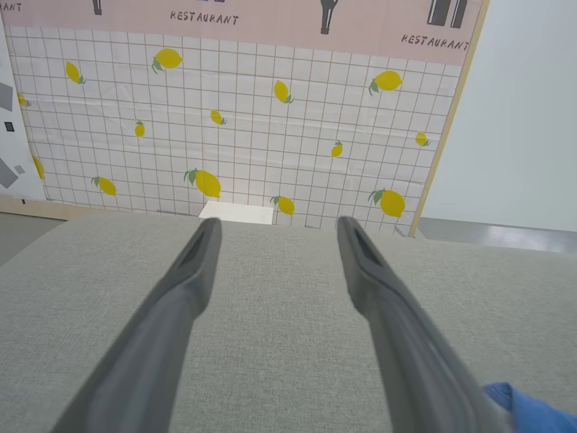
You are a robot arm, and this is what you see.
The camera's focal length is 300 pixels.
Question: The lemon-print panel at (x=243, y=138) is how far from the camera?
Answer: approx. 85.5 centimetres

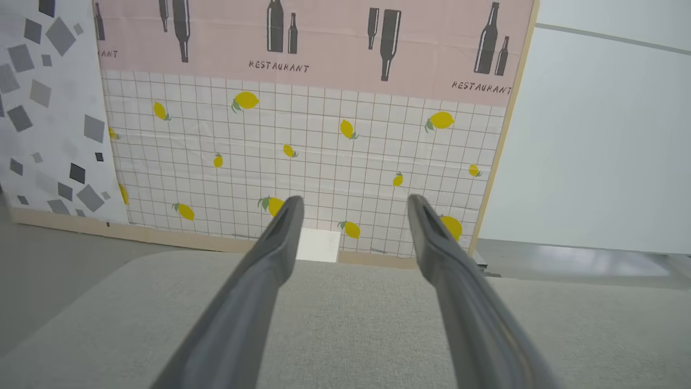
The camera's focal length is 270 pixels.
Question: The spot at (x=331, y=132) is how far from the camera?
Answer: approx. 81.5 centimetres

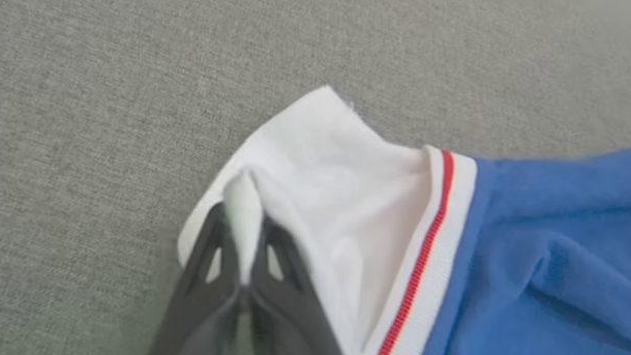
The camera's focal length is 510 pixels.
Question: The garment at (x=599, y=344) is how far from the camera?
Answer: approx. 19.1 centimetres

